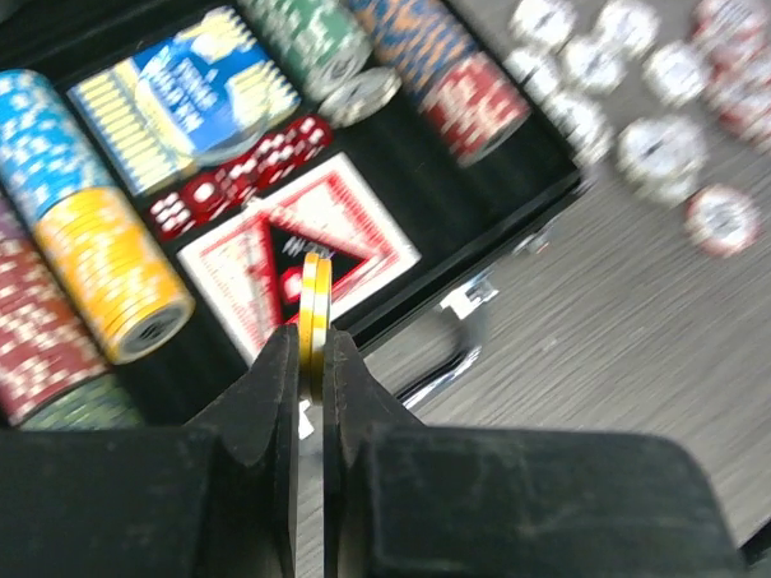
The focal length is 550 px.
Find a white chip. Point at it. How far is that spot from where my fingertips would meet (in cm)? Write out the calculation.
Where the fingertips would meet: at (306, 341), depth ≈ 14.9 cm
White chip: at (546, 15), depth ≈ 33.4 cm
Forward = object depth - fingertip depth = 33.4 - 14.9 = 18.5 cm
Right of the fingertips ≈ 14.2 cm
Down from the fingertips ≈ -17.5 cm
Distance = sqrt(forward^2 + right^2 + down^2) = sqrt(18.5^2 + 14.2^2 + (-17.5)^2) = 29.2 cm
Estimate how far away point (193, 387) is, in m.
0.25
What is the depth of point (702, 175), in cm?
32.0
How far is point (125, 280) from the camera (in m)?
0.22
